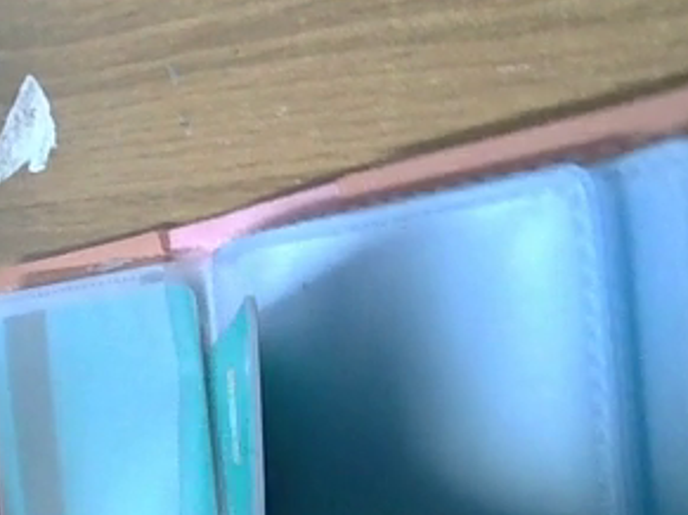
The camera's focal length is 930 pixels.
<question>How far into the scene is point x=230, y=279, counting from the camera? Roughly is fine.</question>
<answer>12 centimetres.</answer>
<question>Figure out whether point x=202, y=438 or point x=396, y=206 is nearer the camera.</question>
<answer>Point x=396, y=206.</answer>
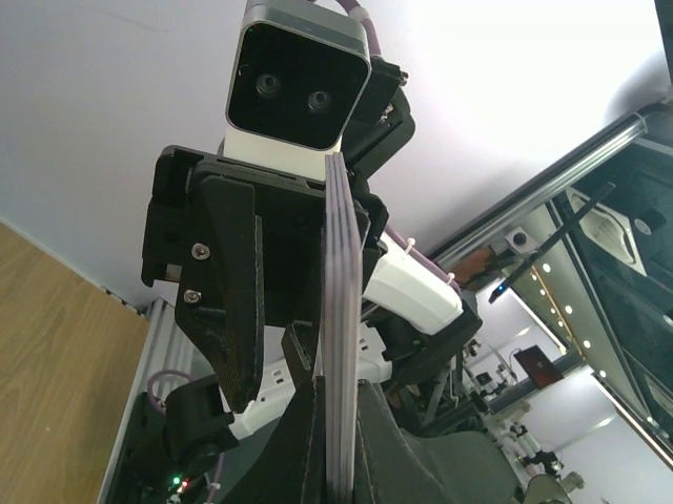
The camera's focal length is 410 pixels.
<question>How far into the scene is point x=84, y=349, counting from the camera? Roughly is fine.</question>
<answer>54 centimetres.</answer>
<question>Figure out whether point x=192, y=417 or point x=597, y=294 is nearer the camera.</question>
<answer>Point x=192, y=417.</answer>
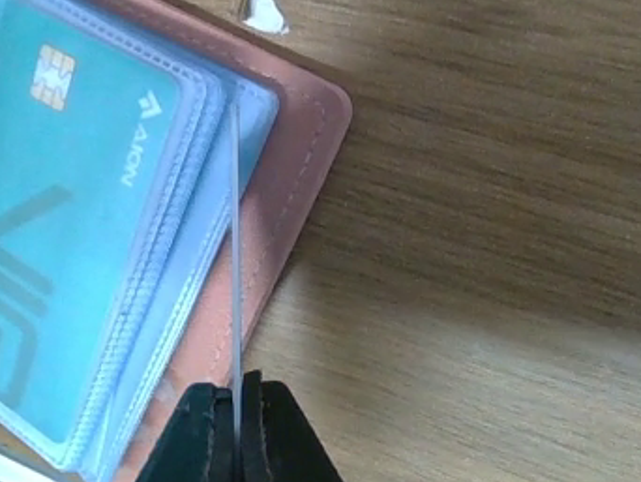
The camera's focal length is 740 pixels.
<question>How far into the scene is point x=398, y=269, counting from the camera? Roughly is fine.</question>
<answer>14 centimetres.</answer>
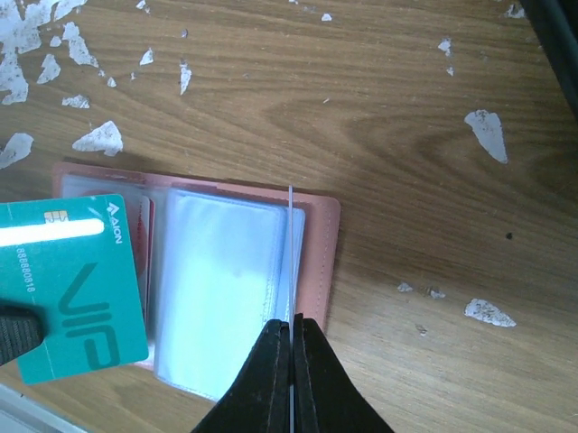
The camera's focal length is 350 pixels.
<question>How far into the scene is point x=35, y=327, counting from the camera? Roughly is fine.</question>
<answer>15 centimetres.</answer>
